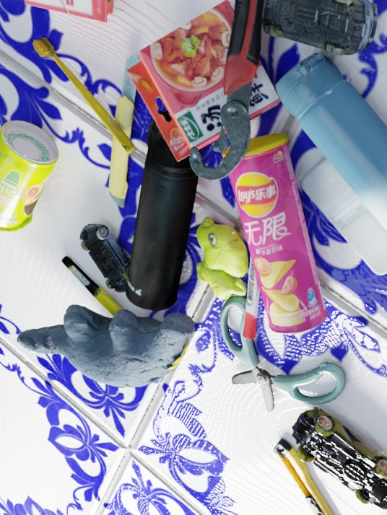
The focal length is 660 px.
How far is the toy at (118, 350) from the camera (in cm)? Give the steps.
Edge pixels: (17, 338), (183, 352)
Real size across the view ~ 22.9 cm
Apparent size = sqrt((183 - 17)**2 + (352 - 338)**2) = 167 px
Depth = focal length * real size / apparent size = 660 * 22.9 / 167 = 90.5 cm
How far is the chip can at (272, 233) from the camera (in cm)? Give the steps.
Edge pixels: (255, 137), (298, 332)
Real size across the view ~ 21.8 cm
Apparent size = sqrt((298 - 255)**2 + (332 - 137)**2) = 200 px
Depth = focal length * real size / apparent size = 660 * 21.8 / 200 = 71.9 cm
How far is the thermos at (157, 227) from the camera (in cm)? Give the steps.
Edge pixels: (161, 134), (136, 306)
Real size across the view ~ 21.3 cm
Apparent size = sqrt((161 - 136)**2 + (306 - 134)**2) = 174 px
Depth = focal length * real size / apparent size = 660 * 21.3 / 174 = 80.8 cm
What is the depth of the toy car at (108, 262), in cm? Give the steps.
Edge pixels: (84, 226), (125, 290)
Real size across the view ~ 10.4 cm
Apparent size = sqrt((125 - 84)**2 + (290 - 226)**2) = 76 px
Depth = focal length * real size / apparent size = 660 * 10.4 / 76 = 90.3 cm
